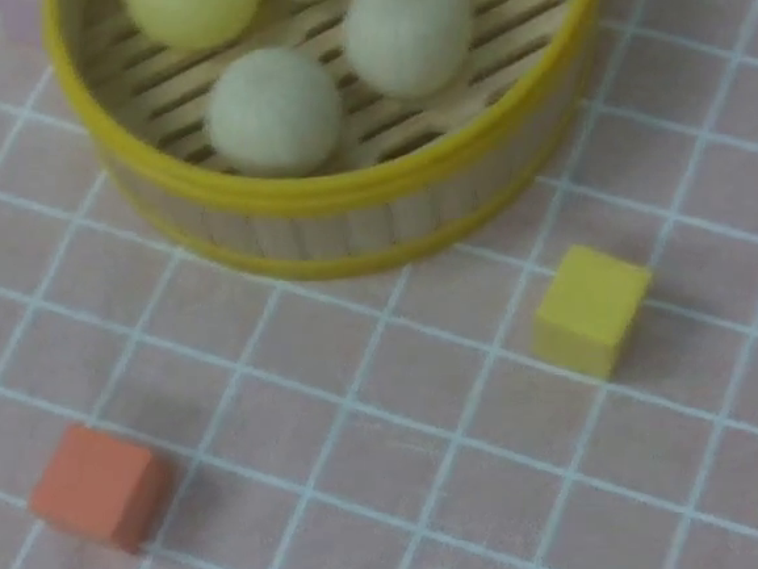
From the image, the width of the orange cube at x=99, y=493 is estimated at four centimetres.
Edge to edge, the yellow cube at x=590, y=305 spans three centimetres.
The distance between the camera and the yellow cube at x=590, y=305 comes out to forty-five centimetres.
